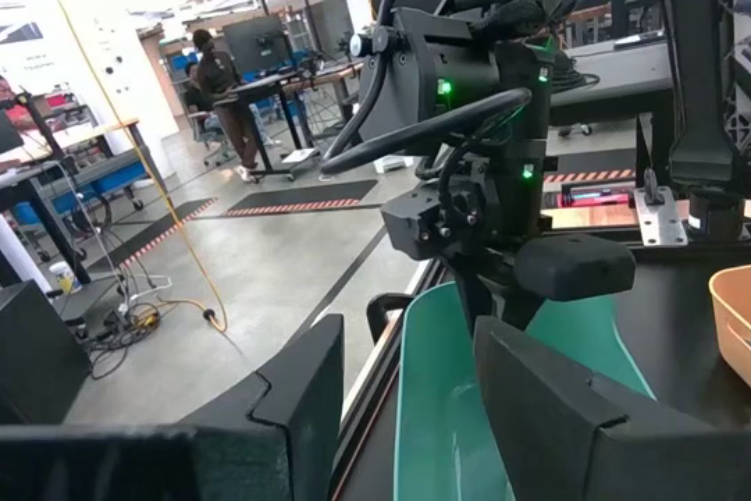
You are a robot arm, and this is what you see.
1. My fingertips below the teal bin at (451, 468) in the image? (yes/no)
no
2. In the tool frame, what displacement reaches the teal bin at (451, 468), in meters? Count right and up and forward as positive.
0.061, -0.256, 0.211
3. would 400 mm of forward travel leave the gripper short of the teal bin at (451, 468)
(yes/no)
no
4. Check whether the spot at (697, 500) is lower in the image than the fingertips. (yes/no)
yes
